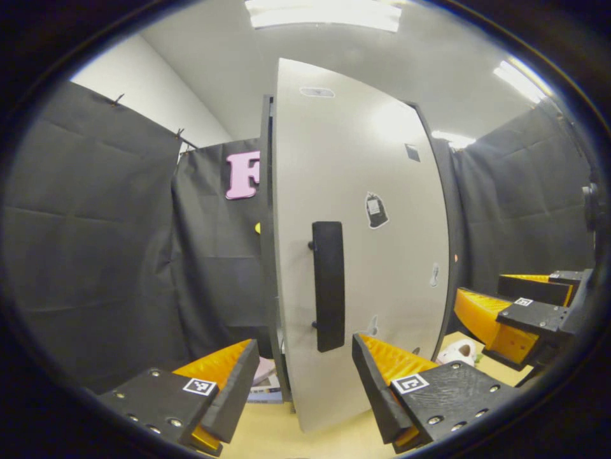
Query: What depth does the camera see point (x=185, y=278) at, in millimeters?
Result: Looks like 937 millimeters.
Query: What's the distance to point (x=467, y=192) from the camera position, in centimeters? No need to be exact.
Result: I'd say 91 centimeters.
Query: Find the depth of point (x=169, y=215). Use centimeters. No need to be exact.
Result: The depth is 100 centimeters.
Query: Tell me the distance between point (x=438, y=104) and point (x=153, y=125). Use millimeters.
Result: I'd say 2809 millimeters.
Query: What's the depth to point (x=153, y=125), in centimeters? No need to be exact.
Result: I'd say 83 centimeters.
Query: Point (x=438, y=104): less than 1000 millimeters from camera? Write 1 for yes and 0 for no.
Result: 0
